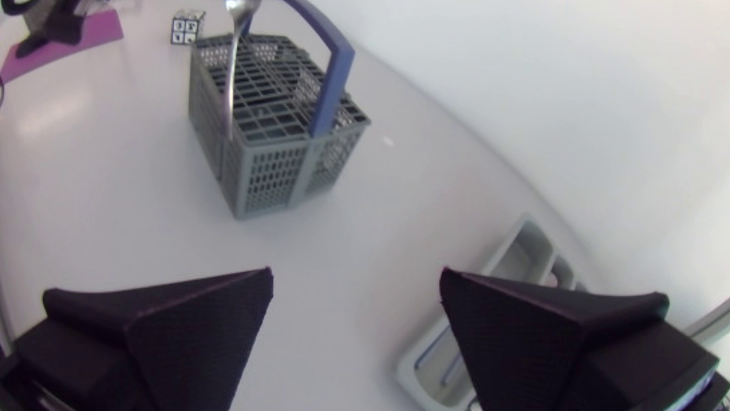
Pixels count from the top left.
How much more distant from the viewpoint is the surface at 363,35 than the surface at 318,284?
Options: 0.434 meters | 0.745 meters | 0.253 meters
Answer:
0.434 meters
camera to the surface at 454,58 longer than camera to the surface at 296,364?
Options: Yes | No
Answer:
Yes
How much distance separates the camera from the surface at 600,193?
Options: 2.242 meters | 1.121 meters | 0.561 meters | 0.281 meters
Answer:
0.561 meters
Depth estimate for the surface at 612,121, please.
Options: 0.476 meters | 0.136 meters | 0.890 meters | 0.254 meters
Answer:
0.476 meters
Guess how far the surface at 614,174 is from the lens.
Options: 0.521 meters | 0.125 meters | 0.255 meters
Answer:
0.521 meters
